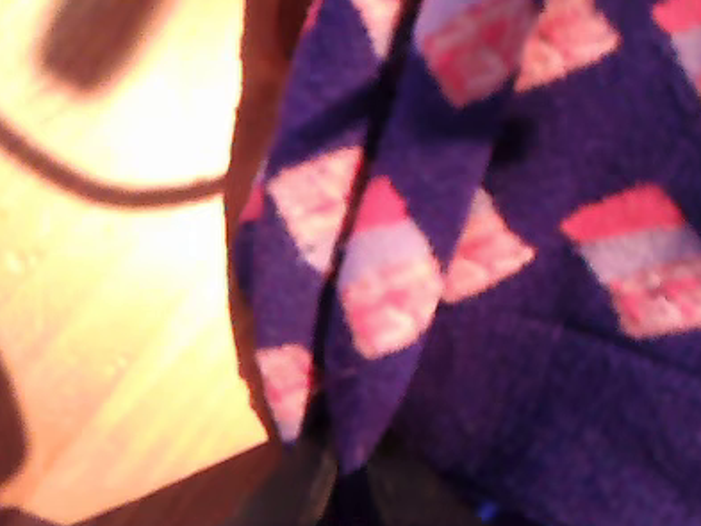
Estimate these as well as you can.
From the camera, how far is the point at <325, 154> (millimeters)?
about 125 mm

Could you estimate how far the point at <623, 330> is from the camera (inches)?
about 4.9 in

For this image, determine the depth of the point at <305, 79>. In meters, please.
about 0.124 m

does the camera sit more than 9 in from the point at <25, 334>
no

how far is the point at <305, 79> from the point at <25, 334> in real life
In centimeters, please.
about 5.6 cm

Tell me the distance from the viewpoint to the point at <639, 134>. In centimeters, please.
about 12.3 cm

